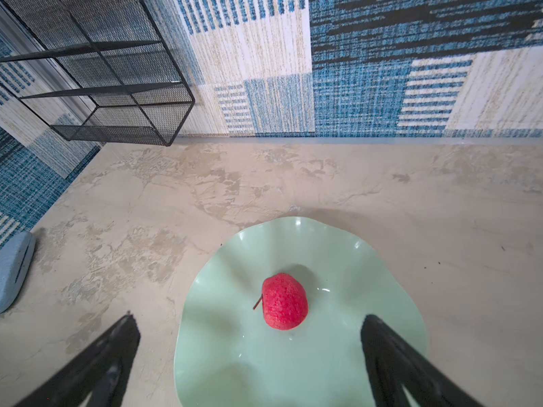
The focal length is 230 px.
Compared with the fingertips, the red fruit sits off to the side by 4.0 cm to the right.
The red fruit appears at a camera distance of 25.0 cm.
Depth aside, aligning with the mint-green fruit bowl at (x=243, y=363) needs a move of 0.5 cm to the left and 18.4 cm down.
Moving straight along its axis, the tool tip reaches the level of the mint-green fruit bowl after 9.2 cm.
